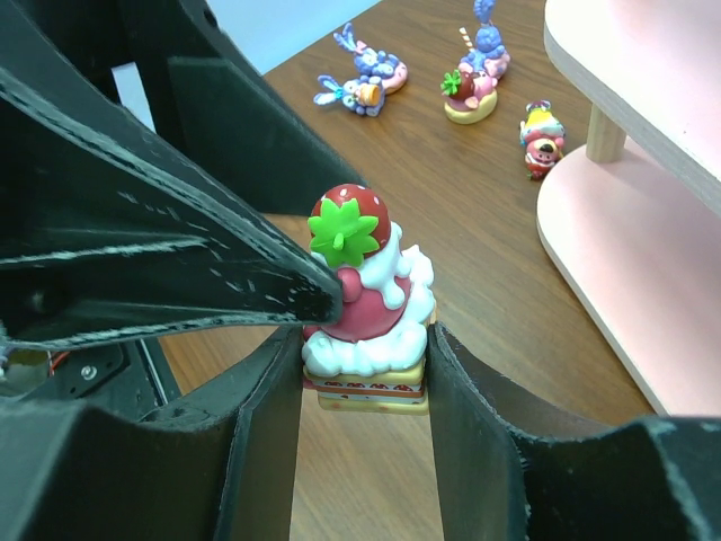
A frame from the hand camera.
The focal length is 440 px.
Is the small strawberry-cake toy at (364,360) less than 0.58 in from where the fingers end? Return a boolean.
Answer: False
